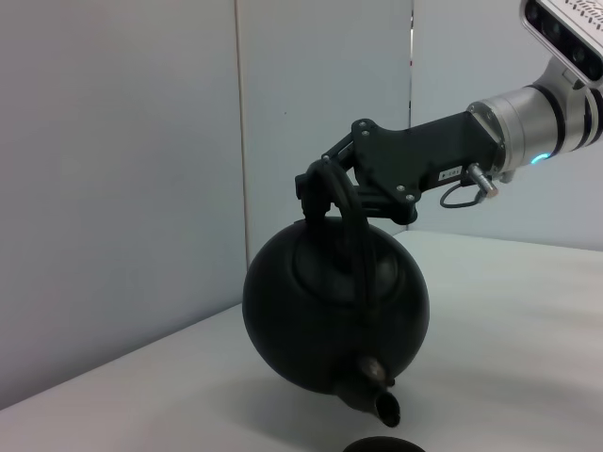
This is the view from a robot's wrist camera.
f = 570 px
1. Give me the depth of pixel (479, 420).
40.7 centimeters
2. camera to pixel (151, 372) distance pls
49.5 centimeters
3. Next: pixel (586, 249) or pixel (512, 366), which is closer to the camera?
pixel (512, 366)
4. What's the camera depth reading for pixel (108, 241)?
51.0 centimeters
